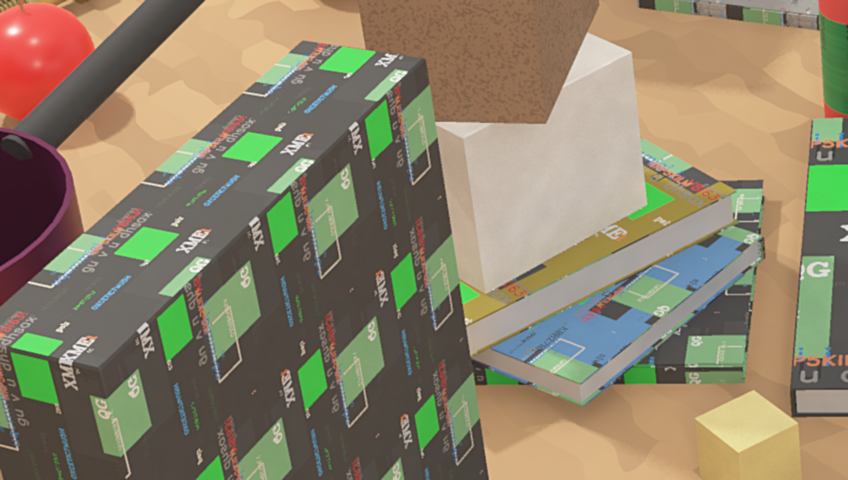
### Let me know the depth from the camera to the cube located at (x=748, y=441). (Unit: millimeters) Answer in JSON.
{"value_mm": 1034}

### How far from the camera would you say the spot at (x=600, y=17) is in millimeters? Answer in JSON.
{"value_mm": 1441}

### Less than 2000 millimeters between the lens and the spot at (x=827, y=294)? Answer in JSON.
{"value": true}

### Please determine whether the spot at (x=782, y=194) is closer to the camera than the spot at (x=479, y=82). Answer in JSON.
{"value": false}

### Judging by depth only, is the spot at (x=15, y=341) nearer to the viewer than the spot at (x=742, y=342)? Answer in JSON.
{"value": true}

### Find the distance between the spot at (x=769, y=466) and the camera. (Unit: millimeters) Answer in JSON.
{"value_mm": 1042}

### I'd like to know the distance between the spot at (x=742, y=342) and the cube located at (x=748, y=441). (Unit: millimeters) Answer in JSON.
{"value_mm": 104}

